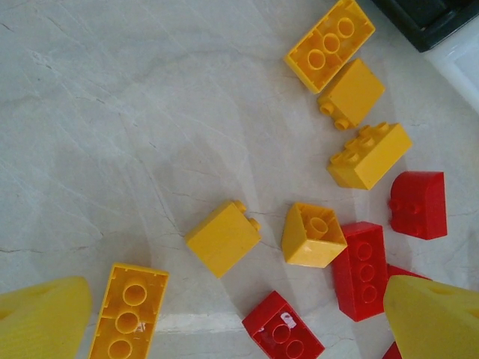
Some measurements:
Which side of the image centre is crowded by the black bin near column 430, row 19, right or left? Right.
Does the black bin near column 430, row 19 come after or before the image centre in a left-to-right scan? After.
